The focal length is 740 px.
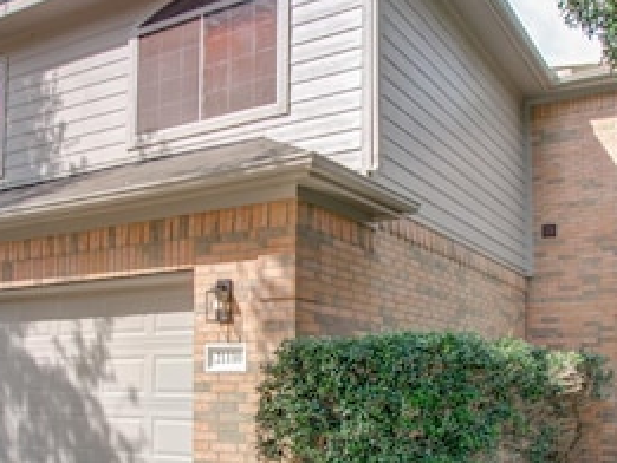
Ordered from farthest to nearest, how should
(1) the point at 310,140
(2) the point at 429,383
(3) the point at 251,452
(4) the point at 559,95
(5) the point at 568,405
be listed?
(4) the point at 559,95
(5) the point at 568,405
(1) the point at 310,140
(3) the point at 251,452
(2) the point at 429,383

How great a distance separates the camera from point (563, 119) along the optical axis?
1098cm

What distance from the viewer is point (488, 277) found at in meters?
9.26

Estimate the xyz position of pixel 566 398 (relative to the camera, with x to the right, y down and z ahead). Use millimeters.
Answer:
(3038, 1969, 8453)

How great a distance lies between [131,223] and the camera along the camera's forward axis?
657cm

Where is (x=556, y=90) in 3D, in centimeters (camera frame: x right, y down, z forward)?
(364, -204, 1079)

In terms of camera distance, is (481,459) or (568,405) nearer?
(481,459)

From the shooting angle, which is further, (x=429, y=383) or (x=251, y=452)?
(x=251, y=452)

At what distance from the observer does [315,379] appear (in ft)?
16.1

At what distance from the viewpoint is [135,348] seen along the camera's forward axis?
678cm

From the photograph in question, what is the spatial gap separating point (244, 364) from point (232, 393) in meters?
0.25

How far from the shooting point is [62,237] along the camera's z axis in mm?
7072

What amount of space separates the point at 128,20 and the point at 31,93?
5.43 ft

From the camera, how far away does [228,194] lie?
5936mm

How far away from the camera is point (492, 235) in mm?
9502

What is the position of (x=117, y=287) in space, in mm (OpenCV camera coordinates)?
(-1767, 527, 6866)

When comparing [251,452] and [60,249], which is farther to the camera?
[60,249]

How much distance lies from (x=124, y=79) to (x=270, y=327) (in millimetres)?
4027

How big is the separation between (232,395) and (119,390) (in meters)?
1.65

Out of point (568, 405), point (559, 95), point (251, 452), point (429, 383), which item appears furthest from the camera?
point (559, 95)

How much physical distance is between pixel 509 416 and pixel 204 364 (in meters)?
2.40

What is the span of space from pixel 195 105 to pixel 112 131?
1171mm

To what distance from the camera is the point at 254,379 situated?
5.57 meters
